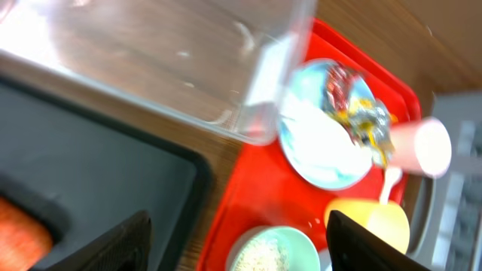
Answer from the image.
Prompt: Is the gap between the fingertips and the red tray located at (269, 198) smaller than 450 millimetres? True or false?
Response: true

Prompt: The yellow cup — how far ahead of the fingertips along the approach axis, in millimetres? Just the number.
Response: 148

Prompt: Where is the yellow cup left-right relative to the gripper fingers, and how far, in millimetres? Just the number. Use signs: + is right.
Response: 169

